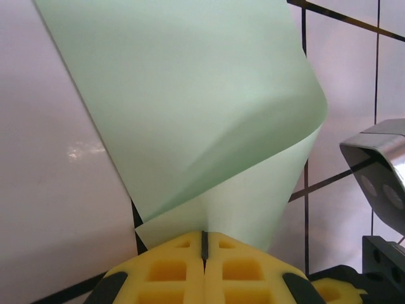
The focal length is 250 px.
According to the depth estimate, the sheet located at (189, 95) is 9 centimeters from the camera.
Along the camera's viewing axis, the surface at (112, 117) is 8 centimeters out.
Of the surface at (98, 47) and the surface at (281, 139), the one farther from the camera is the surface at (281, 139).
